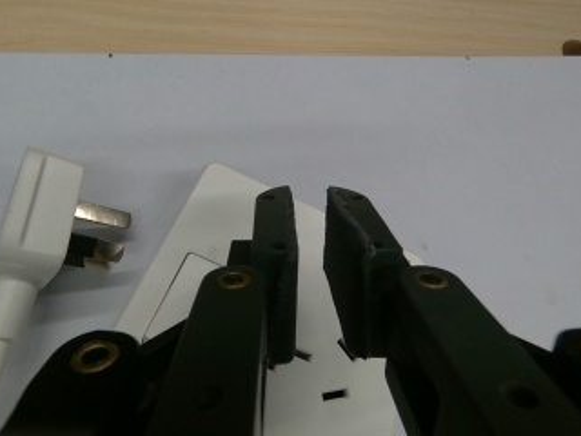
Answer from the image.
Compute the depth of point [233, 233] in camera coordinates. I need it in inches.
It's roughly 5.0 in from the lens.
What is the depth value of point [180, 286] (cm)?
The depth is 11.6 cm.
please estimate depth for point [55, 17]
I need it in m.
About 0.199 m from the camera.
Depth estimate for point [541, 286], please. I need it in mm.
About 181 mm.
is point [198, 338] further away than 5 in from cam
no
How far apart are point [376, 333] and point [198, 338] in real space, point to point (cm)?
It's about 3.9 cm.
